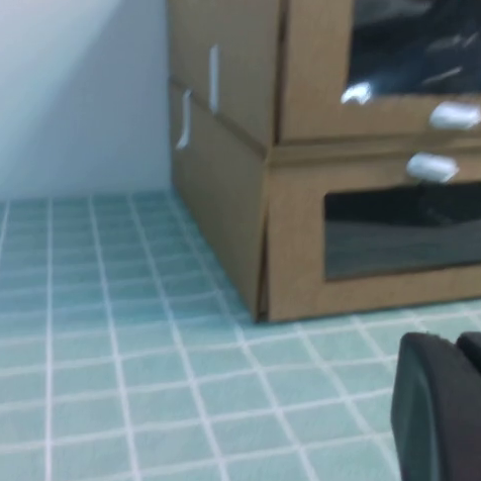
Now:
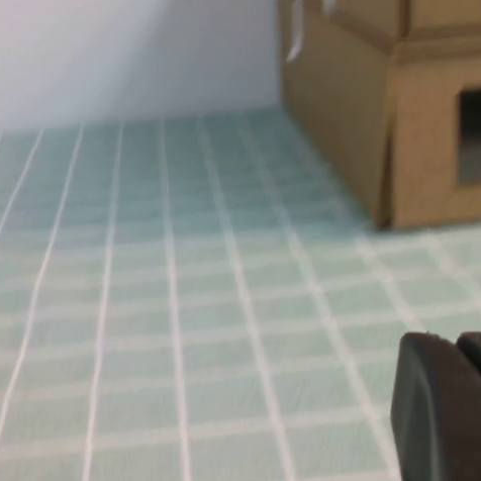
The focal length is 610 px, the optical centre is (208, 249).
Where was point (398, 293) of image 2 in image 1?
[271, 387]
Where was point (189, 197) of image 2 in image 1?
[73, 284]
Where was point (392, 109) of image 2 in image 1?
[266, 212]
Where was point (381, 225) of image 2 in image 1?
[258, 318]
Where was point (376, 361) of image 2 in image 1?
[247, 459]
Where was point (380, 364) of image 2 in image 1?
[251, 463]
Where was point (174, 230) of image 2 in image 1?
[54, 320]
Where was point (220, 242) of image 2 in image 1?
[103, 333]
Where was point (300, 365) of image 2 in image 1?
[174, 466]
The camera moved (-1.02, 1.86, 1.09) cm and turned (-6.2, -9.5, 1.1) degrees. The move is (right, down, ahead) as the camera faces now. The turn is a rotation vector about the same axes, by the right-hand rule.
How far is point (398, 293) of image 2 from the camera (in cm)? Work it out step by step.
Same point in image 1: (271, 387)
Lens distortion: small
With the camera's turn undone = (271, 387) rotated by (6.2, 9.5, -1.1) degrees = (376, 320)
Disparity in y = 320 - 293 = 27 px
Pixels from centre = 320 - 249 = 71 px
Depth = (focal length * move down - pixels from centre * move ahead) / disparity = (610 * 1.86 - 71 * 1.09) / 27 = (1134.6 - 77.39) / 27 = 1057.21 / 27 = 39.2 cm
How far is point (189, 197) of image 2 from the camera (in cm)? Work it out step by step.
Same point in image 1: (73, 284)
Lens distortion: small
With the camera's turn undone = (73, 284) rotated by (6.2, 9.5, -1.1) degrees = (176, 219)
Disparity in y = 219 - 197 = 22 px
Pixels from centre = 219 - 249 = -30 px
Depth = (focal length * move down - pixels from centre * move ahead) / disparity = (610 * 1.86 - (-30) * 1.09) / 22 = (1134.6 - (-32.7)) / 22 = 1167.3 / 22 = 53.1 cm
